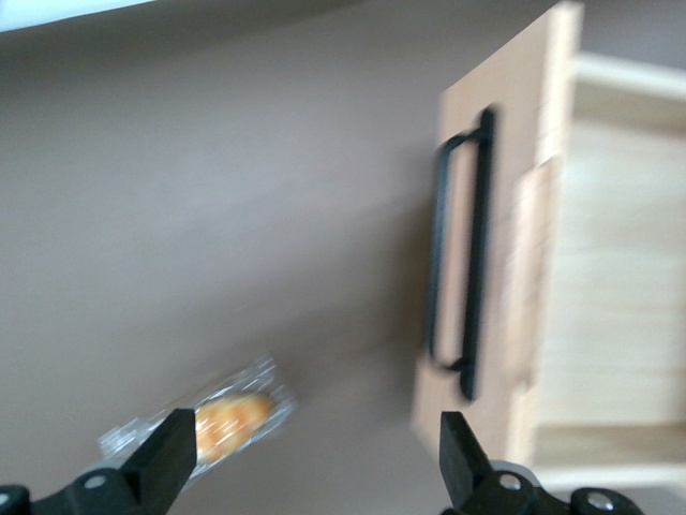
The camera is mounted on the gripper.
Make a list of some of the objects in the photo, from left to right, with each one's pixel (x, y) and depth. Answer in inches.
plastic wrapped bread: [233, 413], 18.7 in
wooden cabinet: [581, 363], 15.6 in

